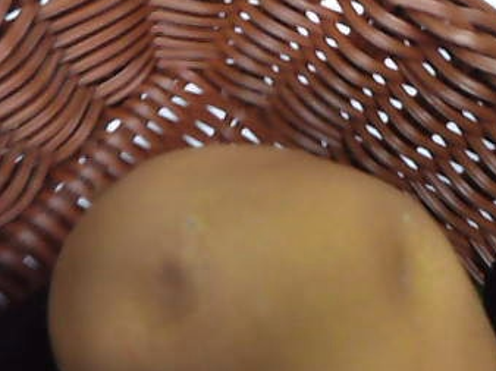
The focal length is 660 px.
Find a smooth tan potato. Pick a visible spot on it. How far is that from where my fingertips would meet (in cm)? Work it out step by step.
Where the fingertips would meet: pixel (291, 288), depth ≈ 13.3 cm
Smooth tan potato: pixel (286, 335), depth ≈ 8.0 cm
Ahead = object depth - fingertip depth = 8.0 - 13.3 = -5.3 cm
Right of the fingertips ≈ 0.0 cm
Down from the fingertips ≈ -0.5 cm
Distance = √(ahead² + right² + down²) = √((-5.3)² + 0.0² + (-0.5)²) = 5.3 cm
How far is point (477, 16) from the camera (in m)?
0.194
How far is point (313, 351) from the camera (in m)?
0.080
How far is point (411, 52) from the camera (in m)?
0.221
